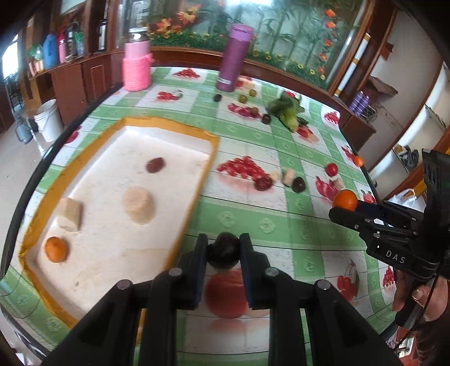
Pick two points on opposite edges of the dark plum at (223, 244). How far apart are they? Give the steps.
Actual span ~ 2.5 cm
Endpoints: (223, 268), (224, 231)
Span in pixels = sqrt((224 - 223)**2 + (268 - 231)**2) = 37 px
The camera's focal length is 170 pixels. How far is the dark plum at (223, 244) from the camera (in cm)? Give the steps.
Distance = focal length * actual span / span in pixels = 170 * 2.5 / 37 = 11.5 cm
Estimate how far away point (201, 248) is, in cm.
9.7
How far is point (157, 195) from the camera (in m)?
0.219
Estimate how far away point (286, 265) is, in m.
0.206
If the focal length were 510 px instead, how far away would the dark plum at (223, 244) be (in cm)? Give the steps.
Distance = focal length * actual span / span in pixels = 510 * 2.5 / 37 = 34.5 cm
